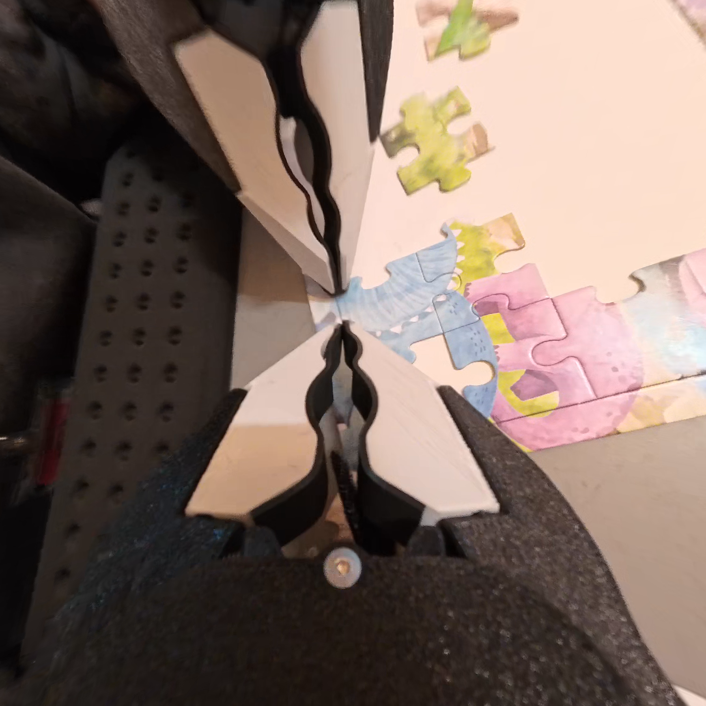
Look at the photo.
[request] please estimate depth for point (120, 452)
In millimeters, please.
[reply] 174 millimeters
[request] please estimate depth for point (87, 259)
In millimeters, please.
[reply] 209 millimeters
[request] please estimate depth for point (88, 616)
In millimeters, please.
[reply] 48 millimeters
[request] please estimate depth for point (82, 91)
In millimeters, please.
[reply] 197 millimeters
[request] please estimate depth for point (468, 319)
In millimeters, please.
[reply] 154 millimeters
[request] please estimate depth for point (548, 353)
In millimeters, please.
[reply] 141 millimeters
